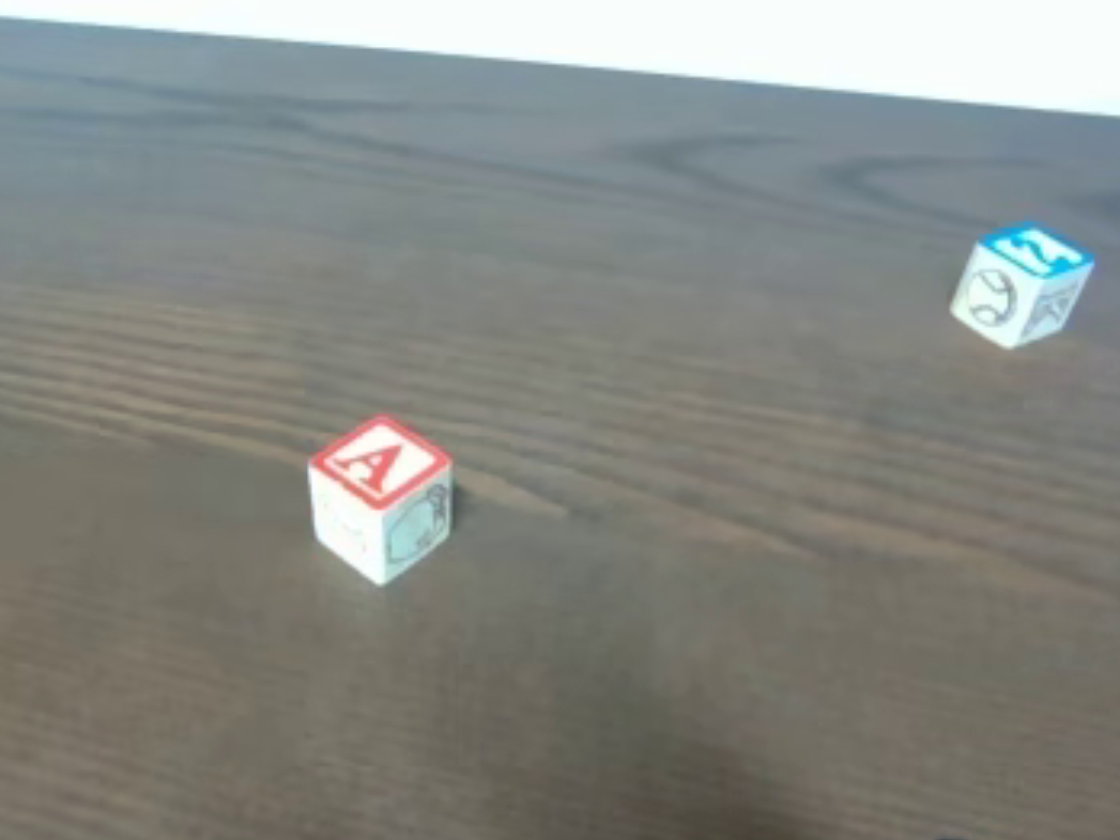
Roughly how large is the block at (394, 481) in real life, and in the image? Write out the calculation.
True size ≈ 4.2 cm
Opposite edges: (330, 546), (432, 444)
Size in the image = √((432 − 330)² + (546 − 444)²) = 144 px
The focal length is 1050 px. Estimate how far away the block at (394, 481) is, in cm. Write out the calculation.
Depth = focal length × true size ÷ size in the image = 1050 × 4.2 ÷ 144 = 30.6 cm
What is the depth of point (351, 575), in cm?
30.2
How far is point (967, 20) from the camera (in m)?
0.520
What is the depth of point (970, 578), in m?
0.299
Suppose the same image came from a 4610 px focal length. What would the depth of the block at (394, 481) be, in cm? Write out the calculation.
Depth = focal length × true size ÷ size in the image = 4610 × 4.2 ÷ 144 = 134.5 cm
